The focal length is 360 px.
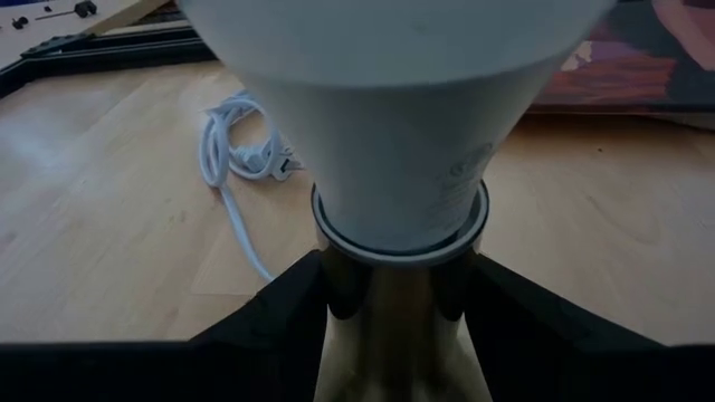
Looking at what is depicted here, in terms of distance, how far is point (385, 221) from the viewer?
6.3cm

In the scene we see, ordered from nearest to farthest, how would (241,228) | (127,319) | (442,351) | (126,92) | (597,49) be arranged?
(442,351)
(127,319)
(241,228)
(597,49)
(126,92)

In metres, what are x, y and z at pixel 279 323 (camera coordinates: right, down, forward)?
(-0.014, 0.021, 0.064)

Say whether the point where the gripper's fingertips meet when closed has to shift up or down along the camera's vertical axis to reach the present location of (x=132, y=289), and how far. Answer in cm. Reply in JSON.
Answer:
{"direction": "down", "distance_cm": 2.1}

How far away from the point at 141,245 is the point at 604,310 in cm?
21.8

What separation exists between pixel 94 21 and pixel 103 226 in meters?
0.537

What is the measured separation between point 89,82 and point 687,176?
0.527 m

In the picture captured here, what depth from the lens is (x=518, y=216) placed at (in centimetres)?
17.5

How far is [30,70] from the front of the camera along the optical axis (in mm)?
418

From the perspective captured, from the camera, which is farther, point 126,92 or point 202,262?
point 126,92

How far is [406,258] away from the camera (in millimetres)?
69

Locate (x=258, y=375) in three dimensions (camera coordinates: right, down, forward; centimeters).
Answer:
(-1.4, 2.4, 5.1)

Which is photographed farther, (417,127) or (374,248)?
(374,248)

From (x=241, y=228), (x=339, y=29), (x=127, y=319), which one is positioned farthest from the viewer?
(x=241, y=228)

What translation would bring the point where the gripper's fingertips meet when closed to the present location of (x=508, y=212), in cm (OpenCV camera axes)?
(6.3, -1.5, 6.7)

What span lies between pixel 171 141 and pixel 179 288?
150 mm

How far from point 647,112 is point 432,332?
0.635 ft

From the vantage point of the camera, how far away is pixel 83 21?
0.582 metres

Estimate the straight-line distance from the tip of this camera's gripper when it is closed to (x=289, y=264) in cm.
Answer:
7.5

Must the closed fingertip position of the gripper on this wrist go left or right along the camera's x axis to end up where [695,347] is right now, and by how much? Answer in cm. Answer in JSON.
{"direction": "right", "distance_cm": 2.6}

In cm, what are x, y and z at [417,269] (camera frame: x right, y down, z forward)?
(1.1, 1.3, 7.1)

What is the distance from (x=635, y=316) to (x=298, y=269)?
0.411 ft

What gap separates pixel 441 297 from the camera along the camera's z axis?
0.267 feet

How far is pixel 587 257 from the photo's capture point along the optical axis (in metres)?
0.152

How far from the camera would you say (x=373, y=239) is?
0.224 ft

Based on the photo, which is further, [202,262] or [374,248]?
[202,262]

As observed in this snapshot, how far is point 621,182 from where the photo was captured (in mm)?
182
